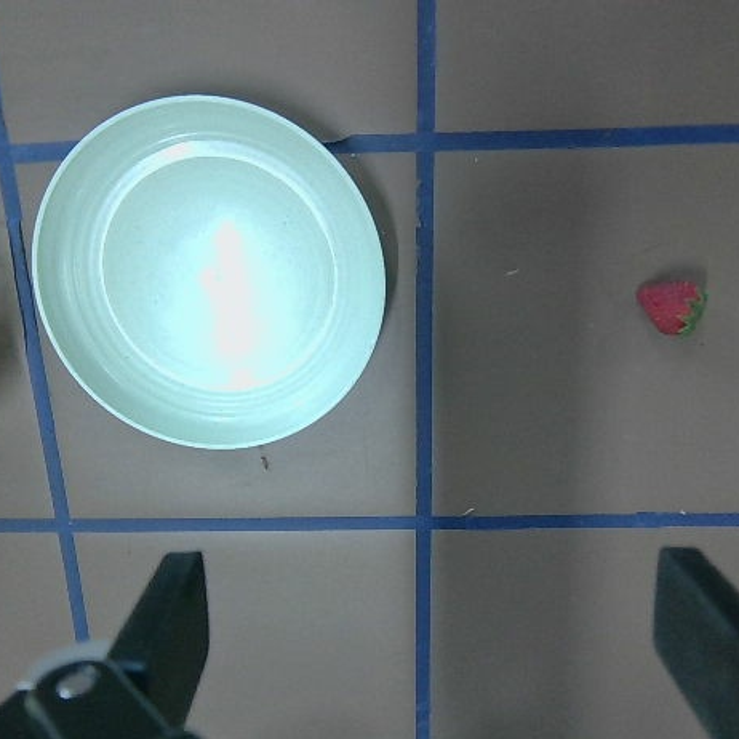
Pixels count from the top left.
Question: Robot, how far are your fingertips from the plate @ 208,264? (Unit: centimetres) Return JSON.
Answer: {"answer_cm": 31.0}

